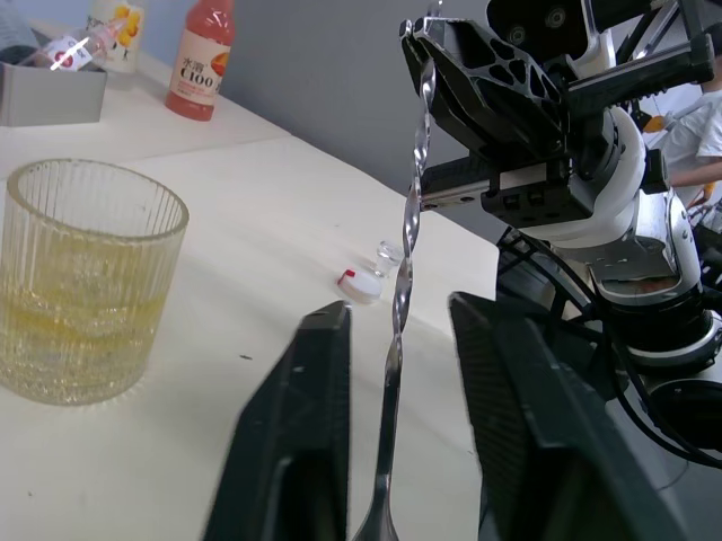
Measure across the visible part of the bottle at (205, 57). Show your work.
Actual size ≈ 6.1 cm
Endpoints: (178, 51), (226, 63)
Size in the image = √((226 − 178)² + (63 − 51)²) = 49 px
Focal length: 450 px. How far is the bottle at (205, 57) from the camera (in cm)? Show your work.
Distance = focal length × actual size / size in the image = 450 × 6.1 / 49 = 56.0 cm
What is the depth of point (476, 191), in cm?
19.3
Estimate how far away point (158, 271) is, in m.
0.197
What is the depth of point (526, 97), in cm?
13.4
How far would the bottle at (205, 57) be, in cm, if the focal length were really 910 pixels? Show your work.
Distance = focal length × actual size / size in the image = 910 × 6.1 / 49 = 113.3 cm
